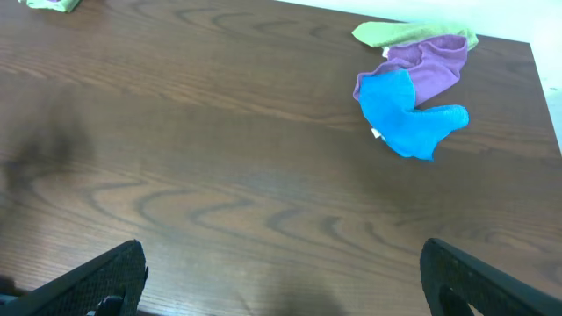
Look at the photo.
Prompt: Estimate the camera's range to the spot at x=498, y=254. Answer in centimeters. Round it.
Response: 50 cm.

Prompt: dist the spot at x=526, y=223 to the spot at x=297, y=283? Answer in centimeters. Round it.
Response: 44 cm.

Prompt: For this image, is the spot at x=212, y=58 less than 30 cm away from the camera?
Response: No.

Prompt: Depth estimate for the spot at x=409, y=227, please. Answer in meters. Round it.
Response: 0.51 m.

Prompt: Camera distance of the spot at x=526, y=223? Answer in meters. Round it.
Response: 0.52 m.

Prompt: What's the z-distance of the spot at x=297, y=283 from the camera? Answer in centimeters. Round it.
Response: 46 cm.

